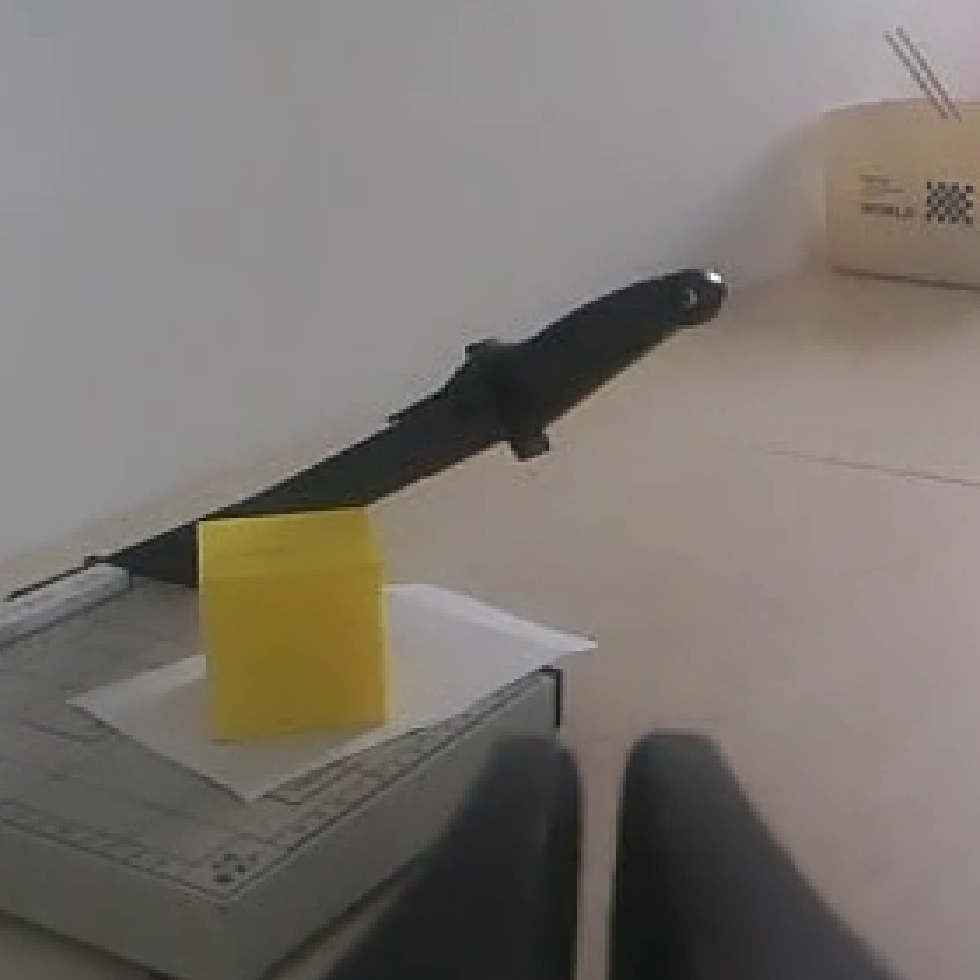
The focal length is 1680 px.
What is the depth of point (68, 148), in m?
0.840
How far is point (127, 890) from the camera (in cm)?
50.7
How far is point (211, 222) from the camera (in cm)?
93.0
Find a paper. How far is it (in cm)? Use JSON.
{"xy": [460, 649], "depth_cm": 64.3}
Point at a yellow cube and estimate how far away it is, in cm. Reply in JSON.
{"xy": [288, 586], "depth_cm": 57.2}
